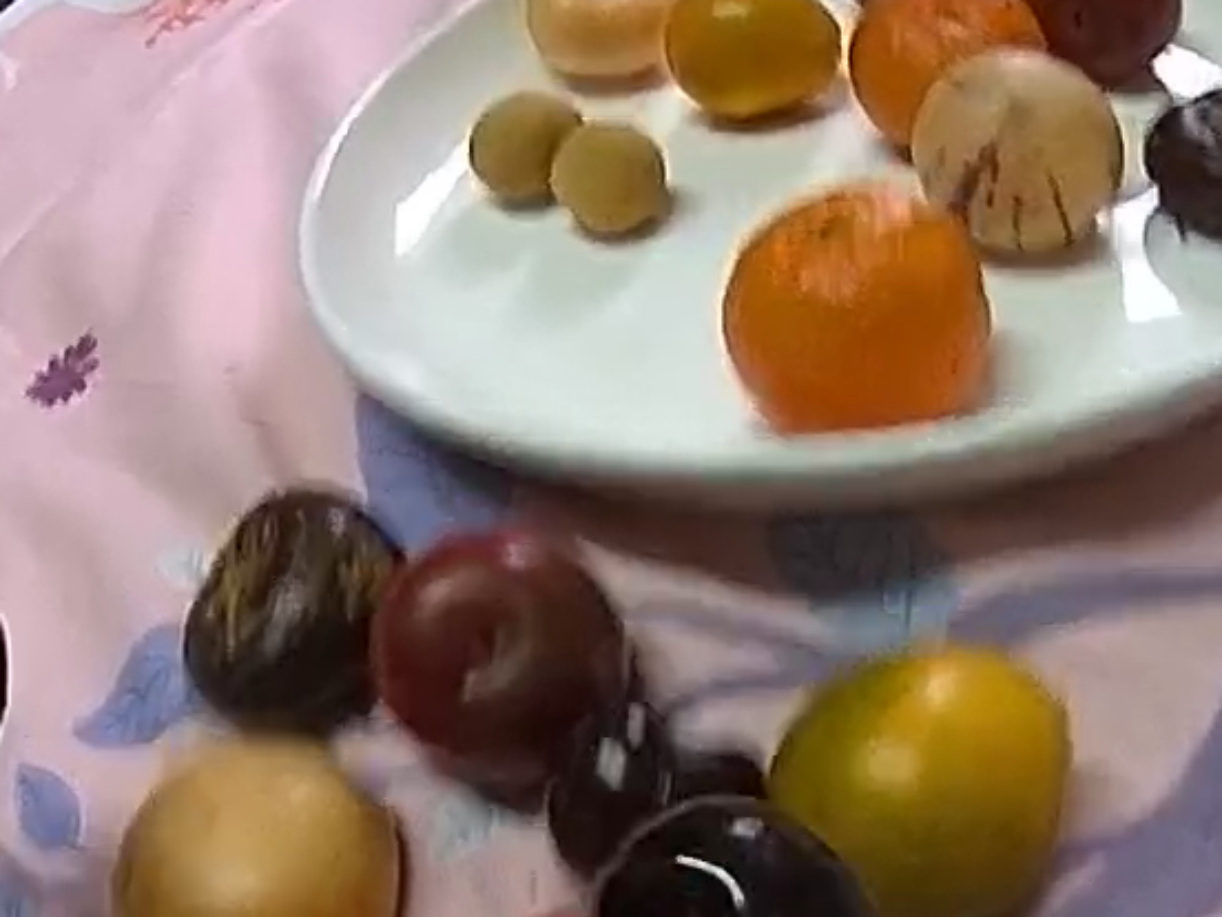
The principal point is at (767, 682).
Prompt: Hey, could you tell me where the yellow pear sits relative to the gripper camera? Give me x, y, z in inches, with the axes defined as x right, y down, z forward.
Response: [-2.8, 1.3, 7.2]

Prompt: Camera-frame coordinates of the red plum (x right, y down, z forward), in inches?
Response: [-1.5, 0.1, 7.6]

